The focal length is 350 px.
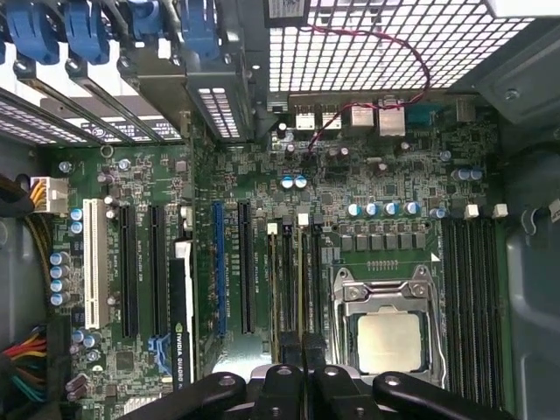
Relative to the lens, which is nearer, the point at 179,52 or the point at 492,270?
the point at 179,52

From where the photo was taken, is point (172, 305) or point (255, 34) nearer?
point (255, 34)

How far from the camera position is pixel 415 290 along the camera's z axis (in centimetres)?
24.0

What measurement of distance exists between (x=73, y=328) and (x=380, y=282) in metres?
0.213

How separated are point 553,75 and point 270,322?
0.209 meters

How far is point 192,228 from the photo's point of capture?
6.73 inches

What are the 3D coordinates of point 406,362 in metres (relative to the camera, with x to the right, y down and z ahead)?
(0.088, 0.101, 0.236)

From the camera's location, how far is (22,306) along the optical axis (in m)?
0.217

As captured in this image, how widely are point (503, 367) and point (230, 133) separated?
25.0cm

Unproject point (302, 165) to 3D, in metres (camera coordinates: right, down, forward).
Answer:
(0.017, -0.035, 0.246)

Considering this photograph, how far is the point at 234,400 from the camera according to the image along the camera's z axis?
9.6 cm

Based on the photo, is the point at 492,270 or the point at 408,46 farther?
the point at 492,270

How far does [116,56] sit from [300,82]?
0.326ft

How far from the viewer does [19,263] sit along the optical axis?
0.717 ft

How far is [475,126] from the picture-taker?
25.2cm

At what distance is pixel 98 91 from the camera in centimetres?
15.4

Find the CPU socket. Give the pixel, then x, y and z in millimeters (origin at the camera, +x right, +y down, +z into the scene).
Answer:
[389, 336], at (76, 83, 236)

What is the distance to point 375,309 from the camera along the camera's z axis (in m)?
0.238
